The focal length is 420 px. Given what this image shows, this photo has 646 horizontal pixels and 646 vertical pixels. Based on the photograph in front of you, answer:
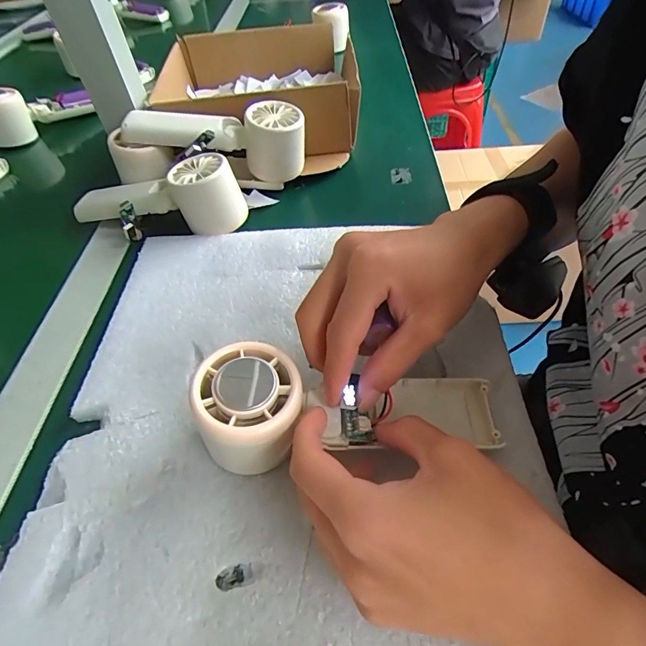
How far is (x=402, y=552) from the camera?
15.3 centimetres

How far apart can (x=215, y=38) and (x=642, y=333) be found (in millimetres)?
570

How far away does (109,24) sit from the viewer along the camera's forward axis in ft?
1.25

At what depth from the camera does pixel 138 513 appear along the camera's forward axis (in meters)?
0.23

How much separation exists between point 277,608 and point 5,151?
2.052ft

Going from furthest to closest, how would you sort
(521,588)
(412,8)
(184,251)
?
(412,8) > (184,251) > (521,588)

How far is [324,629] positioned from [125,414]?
165mm

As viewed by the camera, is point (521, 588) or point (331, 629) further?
point (331, 629)

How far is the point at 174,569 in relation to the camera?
0.691 ft

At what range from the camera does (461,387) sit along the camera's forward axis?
25.0cm

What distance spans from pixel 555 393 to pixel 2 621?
34.5cm

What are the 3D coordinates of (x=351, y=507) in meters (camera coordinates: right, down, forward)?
(0.011, 0.071, 0.162)

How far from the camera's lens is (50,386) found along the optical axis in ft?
0.98

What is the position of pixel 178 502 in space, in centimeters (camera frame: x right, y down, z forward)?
(-7.8, 9.7, 23.2)

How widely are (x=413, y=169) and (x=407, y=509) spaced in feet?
1.23

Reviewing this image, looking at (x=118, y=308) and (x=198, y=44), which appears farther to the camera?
(x=198, y=44)

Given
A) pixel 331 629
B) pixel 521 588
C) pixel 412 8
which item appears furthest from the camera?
pixel 412 8

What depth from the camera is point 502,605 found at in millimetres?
142

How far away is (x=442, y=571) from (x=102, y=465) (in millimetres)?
195

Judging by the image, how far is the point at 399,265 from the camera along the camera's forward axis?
0.21m

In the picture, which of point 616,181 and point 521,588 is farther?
point 616,181

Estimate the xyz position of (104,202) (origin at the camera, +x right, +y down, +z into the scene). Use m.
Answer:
(-0.203, -0.112, 0.402)

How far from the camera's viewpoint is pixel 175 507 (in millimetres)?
231
